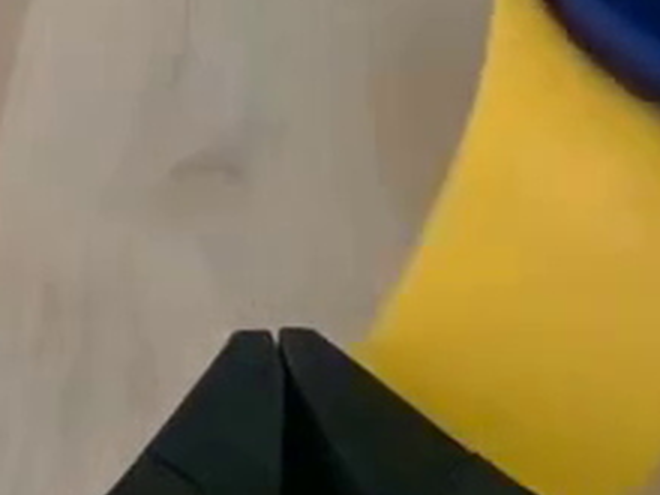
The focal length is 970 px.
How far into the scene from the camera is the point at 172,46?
0.600 feet

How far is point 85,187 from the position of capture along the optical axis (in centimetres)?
16.7

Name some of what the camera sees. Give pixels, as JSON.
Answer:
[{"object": "yellow cup", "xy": [589, 331]}]

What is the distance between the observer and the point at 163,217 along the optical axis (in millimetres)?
164

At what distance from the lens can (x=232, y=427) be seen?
3.17 inches

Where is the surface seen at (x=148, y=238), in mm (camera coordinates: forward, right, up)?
(162, -31, 2)

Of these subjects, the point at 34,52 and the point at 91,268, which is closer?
the point at 91,268

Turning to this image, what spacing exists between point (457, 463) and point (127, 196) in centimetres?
10.3

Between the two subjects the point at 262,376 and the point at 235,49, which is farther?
the point at 235,49

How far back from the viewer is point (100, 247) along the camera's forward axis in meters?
0.16

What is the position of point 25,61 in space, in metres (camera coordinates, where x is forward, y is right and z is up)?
(0.182, -0.059, 0.036)

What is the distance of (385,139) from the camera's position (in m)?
0.17

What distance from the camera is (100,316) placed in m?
0.15

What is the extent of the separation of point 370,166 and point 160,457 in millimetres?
101

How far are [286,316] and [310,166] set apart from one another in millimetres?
29

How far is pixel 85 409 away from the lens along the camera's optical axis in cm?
14.7

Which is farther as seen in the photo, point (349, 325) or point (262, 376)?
point (349, 325)

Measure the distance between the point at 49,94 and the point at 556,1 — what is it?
3.82 inches
